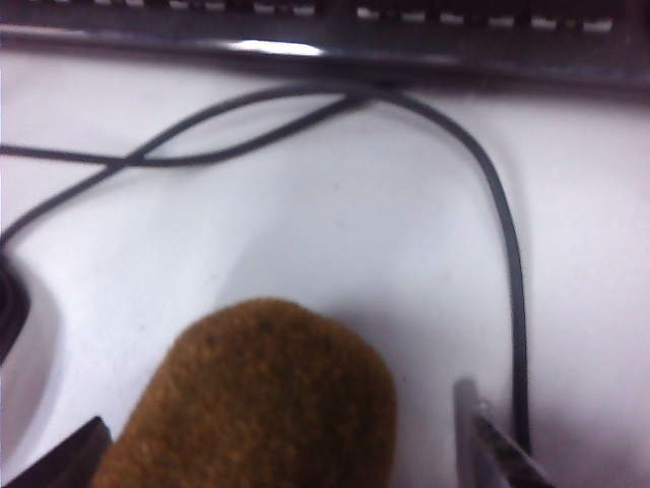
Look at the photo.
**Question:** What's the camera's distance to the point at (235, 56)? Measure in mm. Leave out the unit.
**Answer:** 128

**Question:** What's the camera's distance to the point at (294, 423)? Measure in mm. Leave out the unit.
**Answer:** 73

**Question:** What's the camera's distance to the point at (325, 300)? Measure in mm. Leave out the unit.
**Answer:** 130

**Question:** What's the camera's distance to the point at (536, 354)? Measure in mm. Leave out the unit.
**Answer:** 118

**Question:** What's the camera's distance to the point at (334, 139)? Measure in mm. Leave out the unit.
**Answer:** 139

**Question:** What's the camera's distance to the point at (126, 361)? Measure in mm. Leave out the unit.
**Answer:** 137

